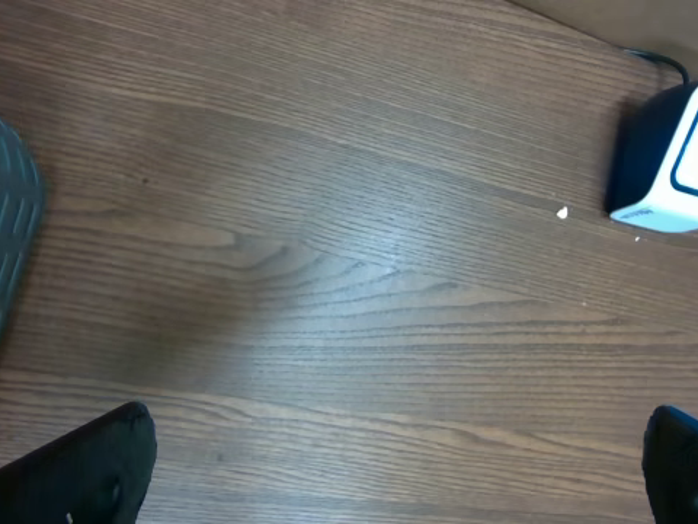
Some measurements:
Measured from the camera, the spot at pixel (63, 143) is 34.6cm away.
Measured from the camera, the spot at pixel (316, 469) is 38.3cm away.
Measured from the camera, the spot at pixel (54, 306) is 34.6cm away.
